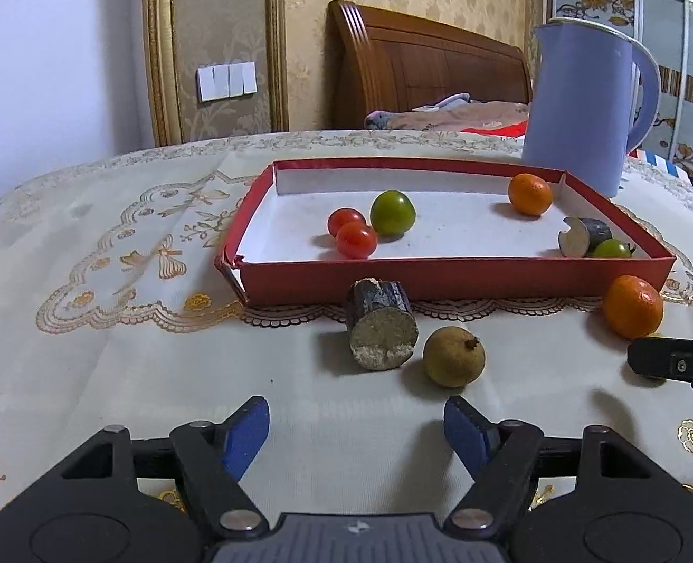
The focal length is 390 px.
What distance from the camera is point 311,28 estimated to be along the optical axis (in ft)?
3.556

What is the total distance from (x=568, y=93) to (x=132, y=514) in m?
0.552

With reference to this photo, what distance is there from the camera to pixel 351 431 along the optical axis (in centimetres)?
15.9

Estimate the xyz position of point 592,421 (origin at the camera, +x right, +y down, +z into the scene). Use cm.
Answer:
(11.8, 6.6, 15.5)

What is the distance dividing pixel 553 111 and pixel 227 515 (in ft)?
1.767

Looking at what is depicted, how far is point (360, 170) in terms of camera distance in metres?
0.379

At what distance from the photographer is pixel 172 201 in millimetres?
395

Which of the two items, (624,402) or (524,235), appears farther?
(524,235)

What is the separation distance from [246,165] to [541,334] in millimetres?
400

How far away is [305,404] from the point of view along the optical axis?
17.2 centimetres

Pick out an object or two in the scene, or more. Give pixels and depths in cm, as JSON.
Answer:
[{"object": "brown longan-looking fruit", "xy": [454, 356], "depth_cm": 17.1}, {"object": "red tray", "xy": [446, 277], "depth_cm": 22.1}, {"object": "green fruit", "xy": [393, 213], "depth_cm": 29.2}, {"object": "dark cut chunk", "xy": [586, 235], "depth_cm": 25.8}, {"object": "tablecloth", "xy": [97, 338], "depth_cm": 20.7}]

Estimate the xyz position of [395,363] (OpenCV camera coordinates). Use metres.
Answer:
(0.024, 0.040, 0.190)

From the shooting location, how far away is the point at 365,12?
1.145m

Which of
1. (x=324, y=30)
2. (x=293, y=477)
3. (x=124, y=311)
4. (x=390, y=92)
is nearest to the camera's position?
(x=293, y=477)

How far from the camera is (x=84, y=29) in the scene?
0.636m

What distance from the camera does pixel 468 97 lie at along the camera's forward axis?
1606 mm

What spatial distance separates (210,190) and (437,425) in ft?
1.110

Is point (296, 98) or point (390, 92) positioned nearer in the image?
point (296, 98)
